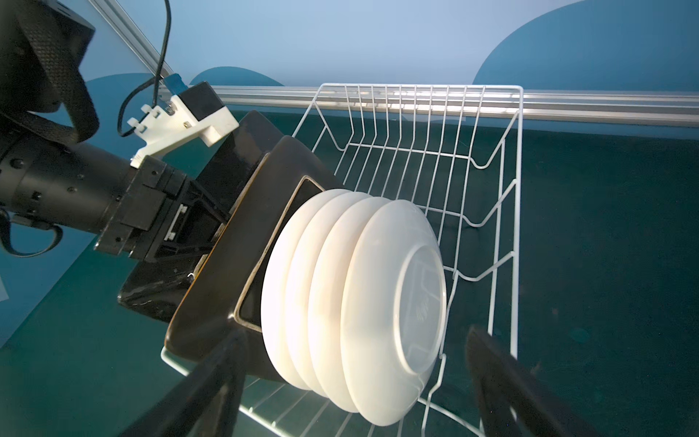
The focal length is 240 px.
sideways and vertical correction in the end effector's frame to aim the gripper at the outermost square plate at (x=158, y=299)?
left by 161 mm; down by 70 mm

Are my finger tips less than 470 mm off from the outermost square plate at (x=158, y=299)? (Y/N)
Y

